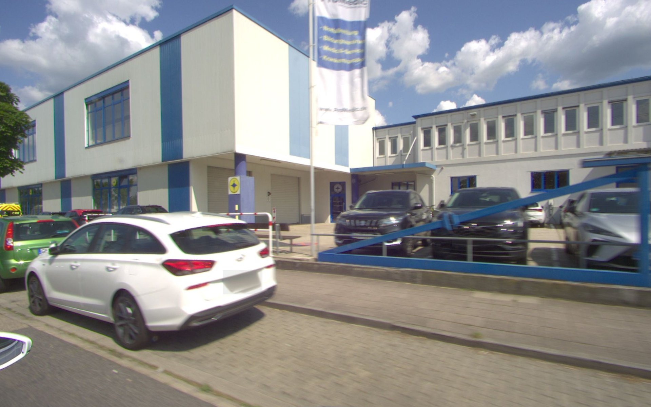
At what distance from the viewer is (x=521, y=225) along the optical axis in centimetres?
615

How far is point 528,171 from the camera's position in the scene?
21.1 m

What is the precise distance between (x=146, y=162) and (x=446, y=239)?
62.5ft

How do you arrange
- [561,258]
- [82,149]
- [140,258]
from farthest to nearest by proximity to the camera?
1. [82,149]
2. [561,258]
3. [140,258]

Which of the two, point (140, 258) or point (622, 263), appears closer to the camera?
point (140, 258)

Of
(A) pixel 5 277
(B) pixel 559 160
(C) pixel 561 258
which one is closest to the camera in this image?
(A) pixel 5 277

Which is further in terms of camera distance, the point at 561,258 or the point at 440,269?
the point at 561,258

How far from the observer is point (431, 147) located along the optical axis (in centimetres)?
2439

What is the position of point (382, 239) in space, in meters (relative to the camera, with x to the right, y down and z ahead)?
(1.11, 0.56, 6.46)

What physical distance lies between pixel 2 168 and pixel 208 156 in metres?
8.00

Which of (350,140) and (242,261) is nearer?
(242,261)

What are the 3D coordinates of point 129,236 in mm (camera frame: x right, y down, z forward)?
(-2375, 316, 4030)

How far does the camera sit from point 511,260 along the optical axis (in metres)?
5.97

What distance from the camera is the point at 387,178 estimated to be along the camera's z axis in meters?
27.9

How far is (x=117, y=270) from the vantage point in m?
3.87

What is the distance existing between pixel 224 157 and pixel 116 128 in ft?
29.2

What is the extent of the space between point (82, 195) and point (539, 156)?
3212cm

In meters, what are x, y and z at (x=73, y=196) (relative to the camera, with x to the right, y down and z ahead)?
(-19.86, -0.99, 26.19)

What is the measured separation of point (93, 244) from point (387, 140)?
2553cm

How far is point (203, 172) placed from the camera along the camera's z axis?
1859 centimetres

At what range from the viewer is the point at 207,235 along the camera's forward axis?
13.6ft

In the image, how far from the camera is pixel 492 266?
6.75m

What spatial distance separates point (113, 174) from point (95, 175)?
256 cm
